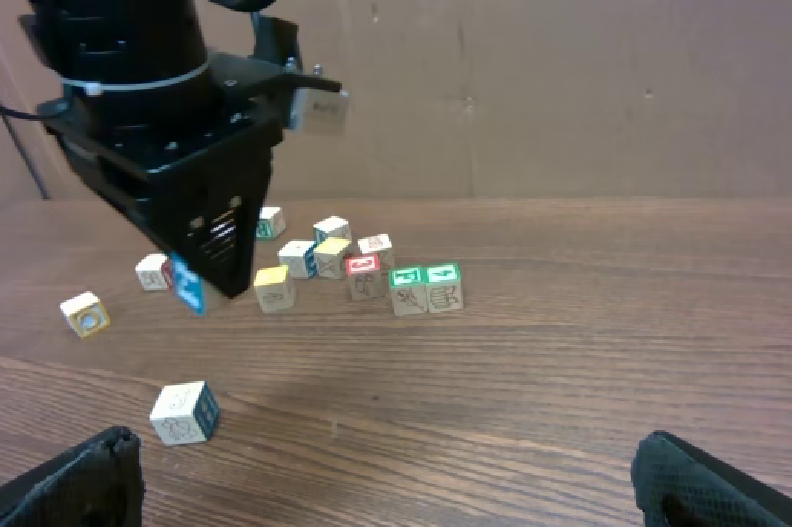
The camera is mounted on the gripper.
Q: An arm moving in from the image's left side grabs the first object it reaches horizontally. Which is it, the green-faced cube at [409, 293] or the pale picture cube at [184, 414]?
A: The pale picture cube.
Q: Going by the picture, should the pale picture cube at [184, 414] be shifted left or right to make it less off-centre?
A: Right.
